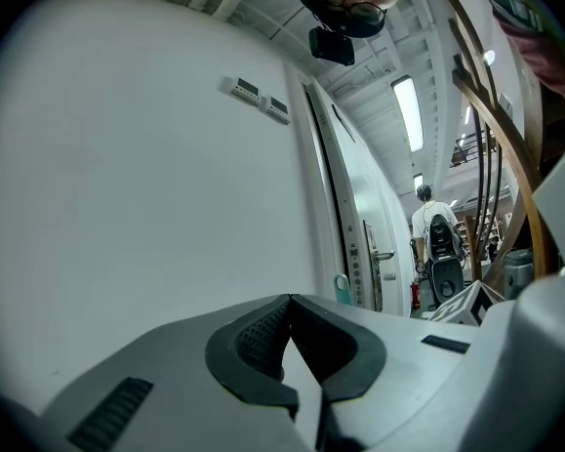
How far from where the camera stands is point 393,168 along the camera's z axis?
8.790ft

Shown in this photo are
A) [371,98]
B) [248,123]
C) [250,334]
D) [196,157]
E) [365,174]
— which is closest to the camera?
[250,334]

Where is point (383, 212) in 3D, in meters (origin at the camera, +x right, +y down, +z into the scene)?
(0.808, -0.109, 1.034)

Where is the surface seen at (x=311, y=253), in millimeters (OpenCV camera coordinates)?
(70, 66, 345)

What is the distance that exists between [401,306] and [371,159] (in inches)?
56.85

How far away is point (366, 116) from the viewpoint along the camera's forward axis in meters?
1.525

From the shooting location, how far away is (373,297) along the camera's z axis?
15.66 inches

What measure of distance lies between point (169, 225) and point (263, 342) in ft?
0.582

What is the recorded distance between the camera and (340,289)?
7.93 inches

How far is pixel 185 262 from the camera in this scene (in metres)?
0.170

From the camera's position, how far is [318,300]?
0.307 feet

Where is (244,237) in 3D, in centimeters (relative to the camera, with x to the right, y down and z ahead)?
(-6.2, 1.9, 23.7)

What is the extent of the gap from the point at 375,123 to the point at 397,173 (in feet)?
6.318

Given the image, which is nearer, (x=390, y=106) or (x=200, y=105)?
(x=200, y=105)

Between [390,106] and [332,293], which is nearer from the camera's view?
[332,293]

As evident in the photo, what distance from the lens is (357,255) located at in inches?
16.79

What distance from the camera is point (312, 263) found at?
0.339m

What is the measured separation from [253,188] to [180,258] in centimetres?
17.1

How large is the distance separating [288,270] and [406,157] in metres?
3.551

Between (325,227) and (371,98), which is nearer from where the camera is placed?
(325,227)

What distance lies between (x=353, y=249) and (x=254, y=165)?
0.384 metres

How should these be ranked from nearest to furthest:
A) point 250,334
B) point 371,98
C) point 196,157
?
point 250,334 < point 196,157 < point 371,98

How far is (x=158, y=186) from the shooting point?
162 mm
